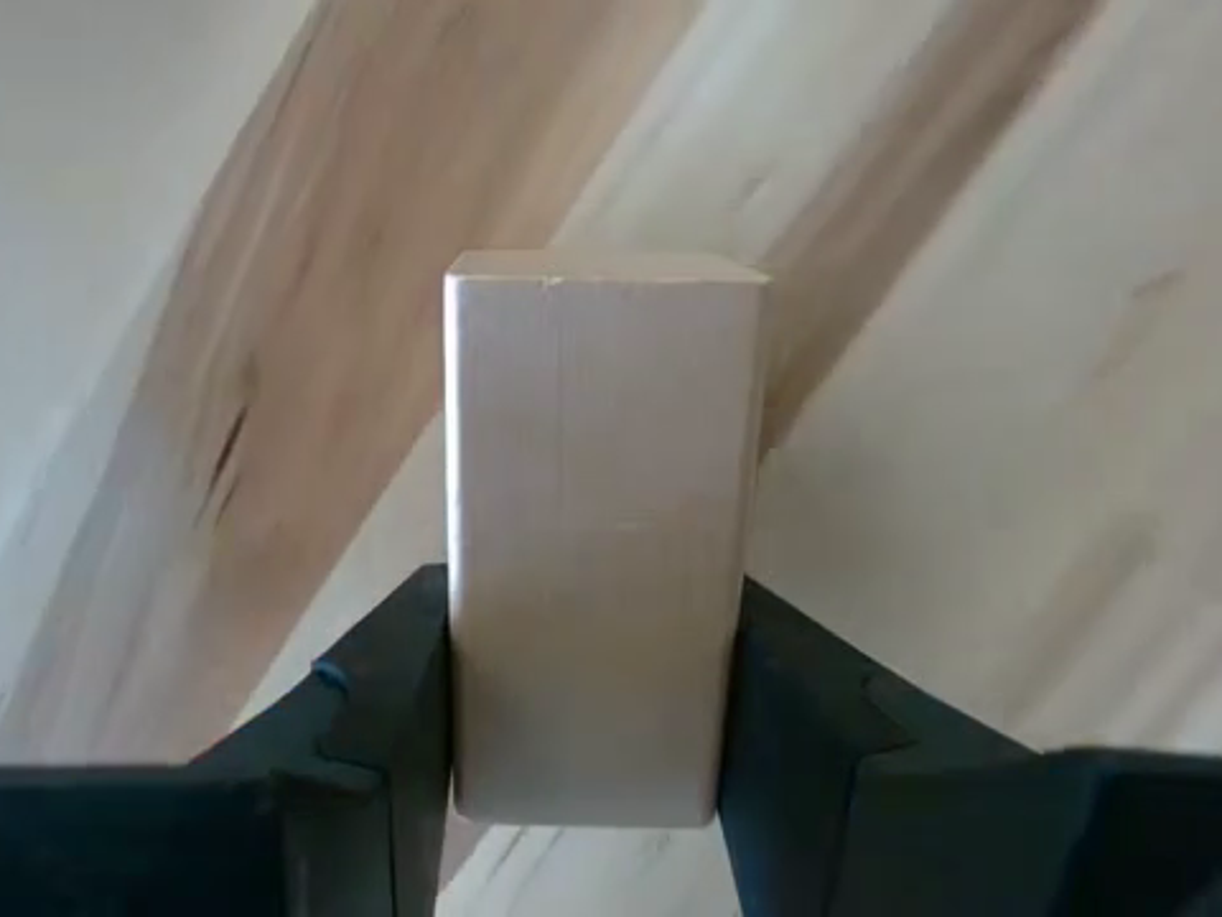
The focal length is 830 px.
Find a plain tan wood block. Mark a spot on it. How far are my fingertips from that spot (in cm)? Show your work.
Where the fingertips would meet: pixel (576, 610), depth ≈ 11.0 cm
Plain tan wood block: pixel (604, 347), depth ≈ 7.6 cm
Ahead = object depth - fingertip depth = 7.6 - 11.0 = -3.4 cm
Right of the fingertips ≈ 0.0 cm
Down from the fingertips ≈ -3.0 cm
Distance = √(ahead² + right² + down²) = √((-3.4)² + 0.0² + (-3.0)²) = 4.5 cm
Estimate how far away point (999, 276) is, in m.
0.115
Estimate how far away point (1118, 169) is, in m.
0.112
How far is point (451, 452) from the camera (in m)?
0.080
